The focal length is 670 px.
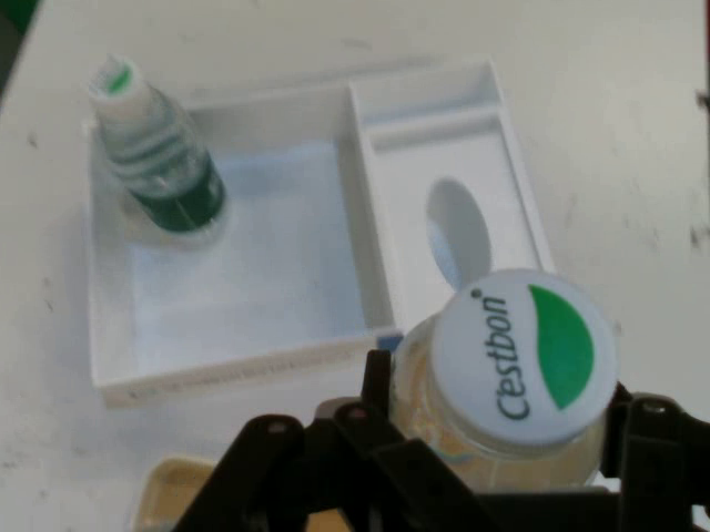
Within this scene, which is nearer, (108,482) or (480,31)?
(108,482)

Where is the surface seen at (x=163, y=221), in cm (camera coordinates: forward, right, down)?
(47.4, -13.5, -3.1)

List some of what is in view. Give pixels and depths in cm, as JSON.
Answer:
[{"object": "white box", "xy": [256, 300], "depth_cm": 51.1}, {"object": "white Cestbon cap", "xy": [525, 357], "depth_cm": 13.9}]

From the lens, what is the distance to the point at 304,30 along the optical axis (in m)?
0.603

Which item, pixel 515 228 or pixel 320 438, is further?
pixel 515 228

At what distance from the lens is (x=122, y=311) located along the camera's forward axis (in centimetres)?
49.2

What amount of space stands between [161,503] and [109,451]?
5.5 centimetres

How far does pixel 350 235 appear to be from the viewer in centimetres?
52.7

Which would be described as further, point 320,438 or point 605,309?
point 605,309

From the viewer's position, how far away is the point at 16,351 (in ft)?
1.668

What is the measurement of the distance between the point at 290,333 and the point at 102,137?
191mm

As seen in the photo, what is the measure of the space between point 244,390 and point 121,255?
5.54 inches

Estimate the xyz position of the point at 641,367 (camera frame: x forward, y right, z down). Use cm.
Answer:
(47.9, 20.2, 7.3)

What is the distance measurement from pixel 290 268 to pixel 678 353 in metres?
0.289

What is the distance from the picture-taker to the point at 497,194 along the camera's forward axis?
48.8 centimetres

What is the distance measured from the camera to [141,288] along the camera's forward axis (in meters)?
0.520

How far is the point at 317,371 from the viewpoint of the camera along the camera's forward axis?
18.83 inches

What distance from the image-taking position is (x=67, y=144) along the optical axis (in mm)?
573
